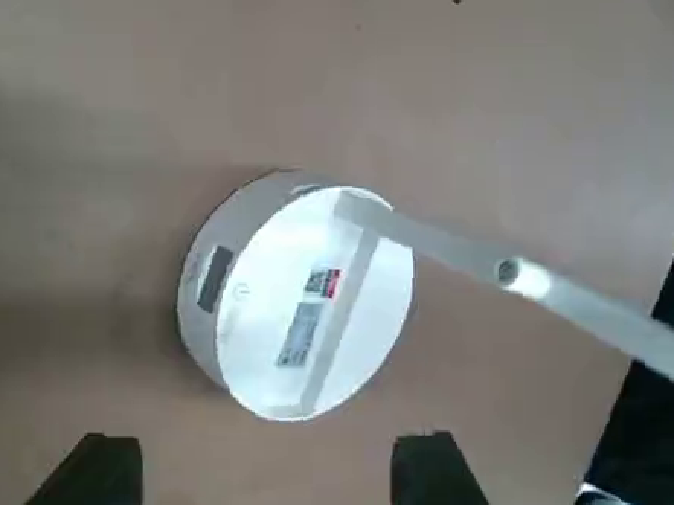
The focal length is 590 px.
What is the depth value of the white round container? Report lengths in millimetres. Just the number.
264
